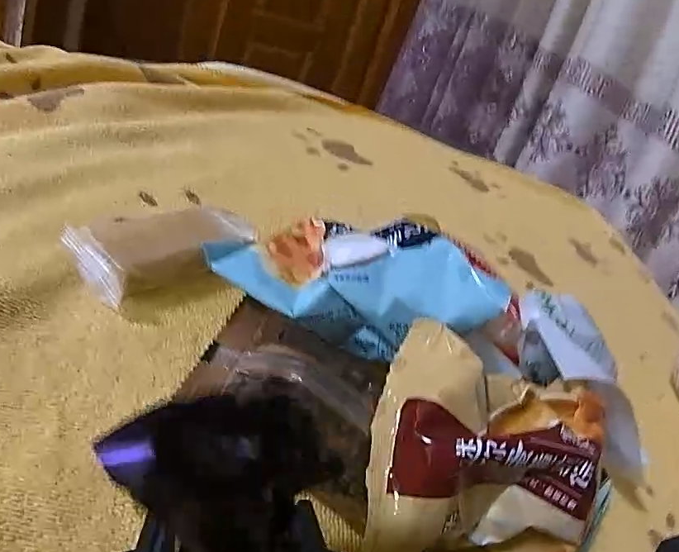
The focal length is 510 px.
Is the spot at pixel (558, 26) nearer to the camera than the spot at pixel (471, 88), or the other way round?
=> the spot at pixel (558, 26)
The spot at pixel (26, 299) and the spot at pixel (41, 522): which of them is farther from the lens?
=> the spot at pixel (26, 299)
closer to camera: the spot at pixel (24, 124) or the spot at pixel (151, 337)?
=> the spot at pixel (151, 337)
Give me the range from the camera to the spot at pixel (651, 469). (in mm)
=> approx. 236 millimetres
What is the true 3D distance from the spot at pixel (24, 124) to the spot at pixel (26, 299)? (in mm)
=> approx. 150 millimetres
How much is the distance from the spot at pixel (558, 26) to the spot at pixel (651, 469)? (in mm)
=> approx. 898 millimetres
